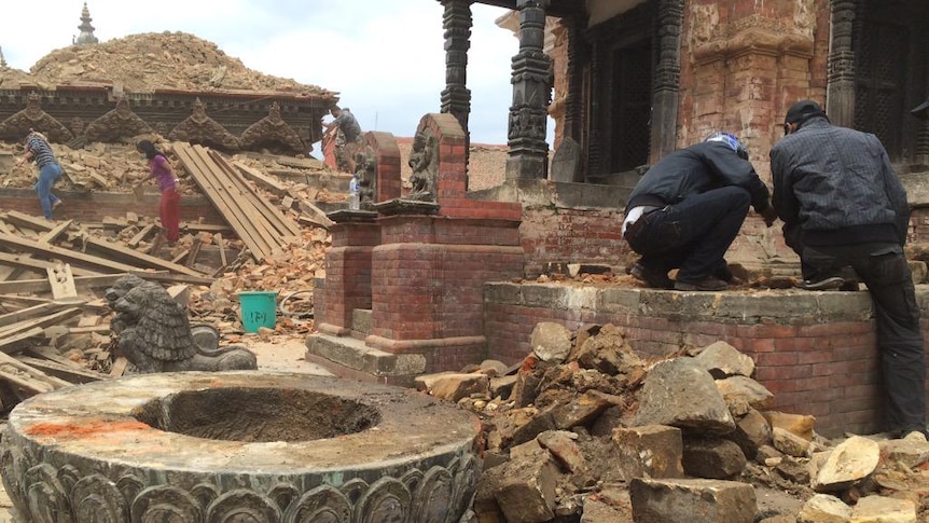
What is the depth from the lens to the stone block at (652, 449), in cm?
302.3
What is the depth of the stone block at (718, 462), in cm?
318.2
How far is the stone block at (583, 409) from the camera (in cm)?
370.7
